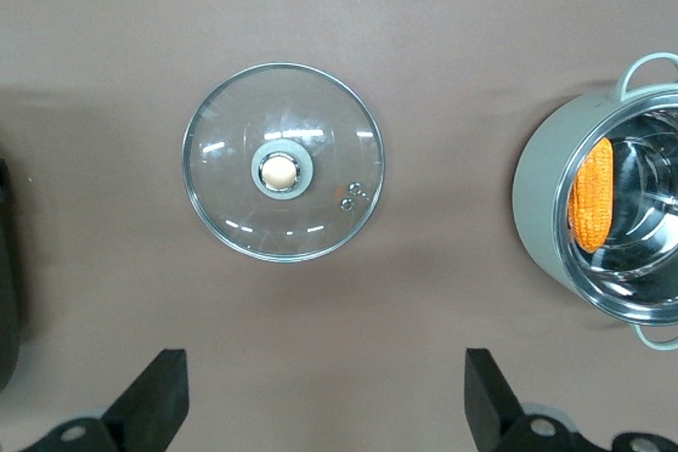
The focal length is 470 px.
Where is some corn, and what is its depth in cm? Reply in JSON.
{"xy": [592, 196], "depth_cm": 50.0}
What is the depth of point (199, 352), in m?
0.601
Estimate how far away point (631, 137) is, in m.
0.538
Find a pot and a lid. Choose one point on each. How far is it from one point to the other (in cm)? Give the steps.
Pot: pixel (548, 203), depth ~ 47.2 cm
Lid: pixel (283, 162), depth ~ 51.4 cm
Difference in the image plane ~ 27.6 cm
Depth difference = 51.4 - 47.2 = 4.2 cm
Total distance = sqrt(difference in the image plane**2 + depth difference**2) = sqrt(27.6**2 + 4.2**2) = 27.9 cm
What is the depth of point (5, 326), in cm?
52.8
